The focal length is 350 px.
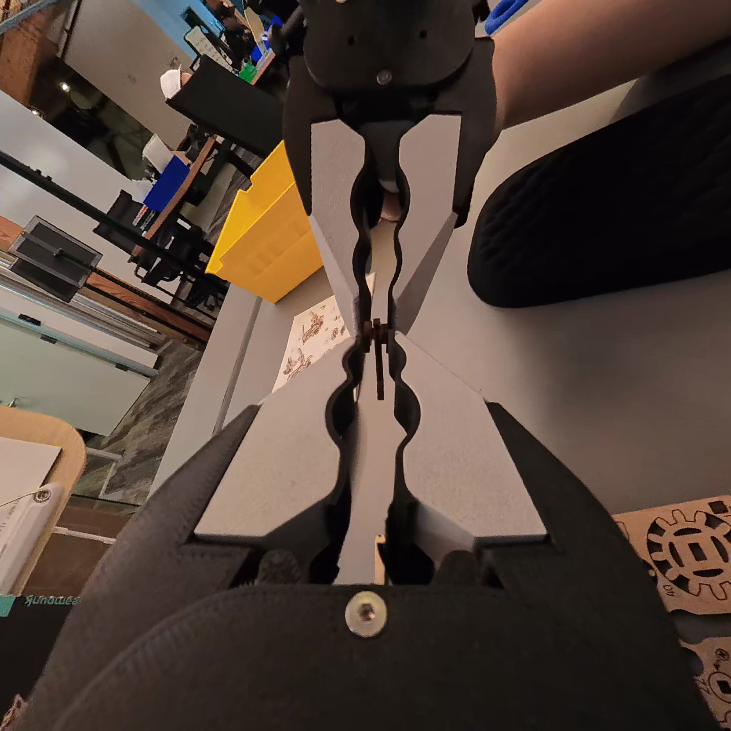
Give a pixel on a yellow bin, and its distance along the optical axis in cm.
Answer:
(267, 238), 44.4 cm

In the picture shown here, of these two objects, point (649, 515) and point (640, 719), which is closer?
point (640, 719)

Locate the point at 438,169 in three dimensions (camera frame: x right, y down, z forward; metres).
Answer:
(0.031, -0.082, 0.148)

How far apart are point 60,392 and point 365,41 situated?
4.662m

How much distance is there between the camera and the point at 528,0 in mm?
484

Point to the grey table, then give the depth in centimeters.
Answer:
[595, 380], 18.4 centimeters

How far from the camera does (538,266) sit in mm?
219

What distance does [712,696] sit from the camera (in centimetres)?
11.2

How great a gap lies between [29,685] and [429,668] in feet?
1.195

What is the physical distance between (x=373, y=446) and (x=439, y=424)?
7.56 inches

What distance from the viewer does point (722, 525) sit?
12.7cm

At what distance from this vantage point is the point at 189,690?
0.044 meters

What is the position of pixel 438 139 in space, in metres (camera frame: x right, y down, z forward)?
(0.031, -0.095, 0.148)

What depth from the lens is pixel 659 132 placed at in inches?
7.97

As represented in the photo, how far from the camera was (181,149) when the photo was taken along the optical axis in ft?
8.266

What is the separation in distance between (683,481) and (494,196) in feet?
0.751

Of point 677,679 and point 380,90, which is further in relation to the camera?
point 380,90

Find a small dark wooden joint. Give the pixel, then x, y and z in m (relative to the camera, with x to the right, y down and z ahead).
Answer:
(377, 329), at (0.006, -0.015, 0.148)

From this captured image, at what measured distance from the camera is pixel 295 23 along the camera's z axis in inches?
31.86
